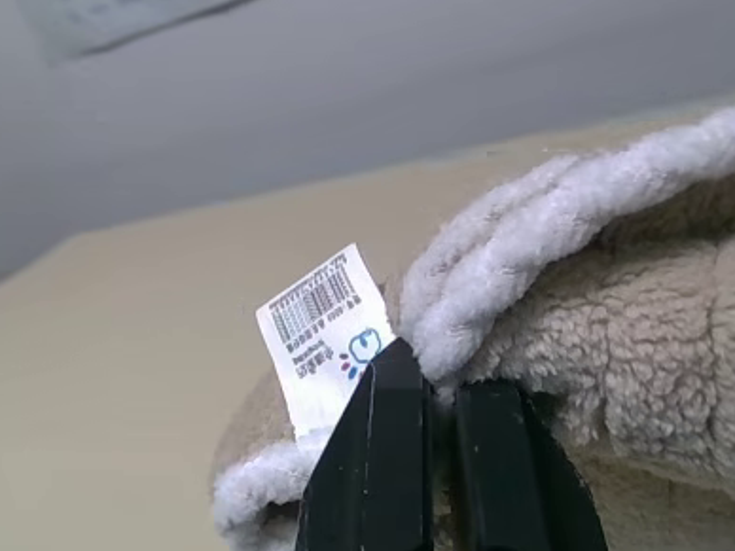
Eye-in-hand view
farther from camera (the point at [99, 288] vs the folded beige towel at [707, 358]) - The point at [99, 288]
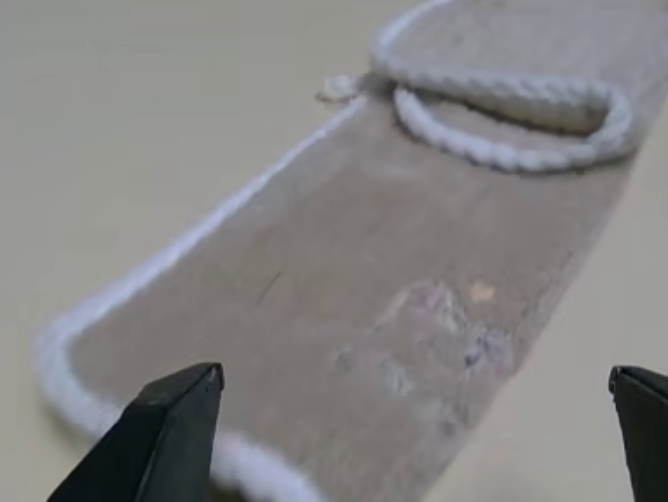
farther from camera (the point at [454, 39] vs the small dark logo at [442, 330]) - The point at [454, 39]
